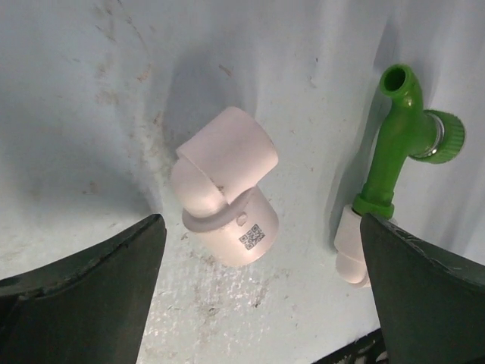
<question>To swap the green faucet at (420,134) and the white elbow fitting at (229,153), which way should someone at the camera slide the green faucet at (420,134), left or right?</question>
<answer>Left</answer>
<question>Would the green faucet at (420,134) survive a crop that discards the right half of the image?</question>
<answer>No</answer>
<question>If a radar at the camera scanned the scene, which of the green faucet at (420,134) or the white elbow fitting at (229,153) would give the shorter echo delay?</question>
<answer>The white elbow fitting</answer>
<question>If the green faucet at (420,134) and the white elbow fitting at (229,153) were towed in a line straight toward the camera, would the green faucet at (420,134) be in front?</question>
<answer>No</answer>
